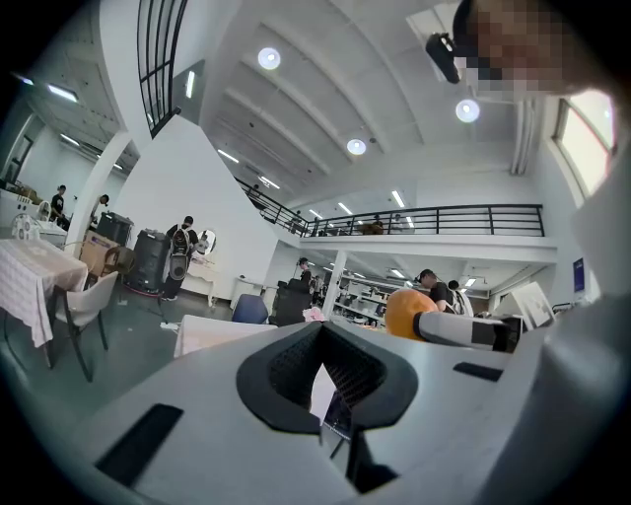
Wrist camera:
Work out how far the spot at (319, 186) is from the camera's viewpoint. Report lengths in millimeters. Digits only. 6866
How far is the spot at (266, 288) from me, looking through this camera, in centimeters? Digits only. 381.4
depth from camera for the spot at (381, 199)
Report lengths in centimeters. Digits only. 636.8
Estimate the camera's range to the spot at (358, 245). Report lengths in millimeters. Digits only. 4211
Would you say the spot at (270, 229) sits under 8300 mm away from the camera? yes
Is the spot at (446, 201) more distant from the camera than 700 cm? no
